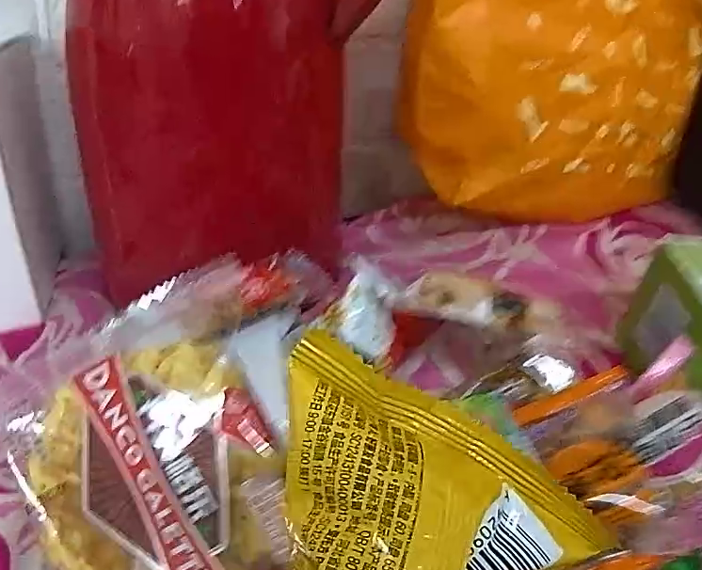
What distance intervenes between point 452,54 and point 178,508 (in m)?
0.226

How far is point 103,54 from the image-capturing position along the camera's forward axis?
0.219 meters

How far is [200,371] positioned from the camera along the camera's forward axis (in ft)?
0.573

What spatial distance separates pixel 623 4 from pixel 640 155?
11.5cm

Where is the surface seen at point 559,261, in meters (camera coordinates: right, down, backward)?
(0.124, -0.018, -0.335)

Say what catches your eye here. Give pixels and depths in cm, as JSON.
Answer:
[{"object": "red thermos jug", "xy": [208, 69], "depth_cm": 23.2}, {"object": "yellow snack packet", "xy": [376, 483], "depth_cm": 11.4}]

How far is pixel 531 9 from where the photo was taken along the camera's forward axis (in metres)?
0.269

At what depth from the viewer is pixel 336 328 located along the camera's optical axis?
0.744 feet

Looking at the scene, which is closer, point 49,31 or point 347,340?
point 347,340

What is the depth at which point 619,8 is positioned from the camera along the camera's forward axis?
0.958 feet

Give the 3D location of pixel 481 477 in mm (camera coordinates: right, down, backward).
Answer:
(28, 41, -117)

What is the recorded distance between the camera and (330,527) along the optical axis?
0.109m

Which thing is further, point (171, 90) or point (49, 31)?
point (49, 31)

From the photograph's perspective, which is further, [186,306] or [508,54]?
[508,54]

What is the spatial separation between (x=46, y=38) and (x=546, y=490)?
343mm

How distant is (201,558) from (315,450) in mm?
61

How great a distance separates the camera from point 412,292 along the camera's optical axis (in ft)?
0.790

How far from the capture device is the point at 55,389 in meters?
0.169
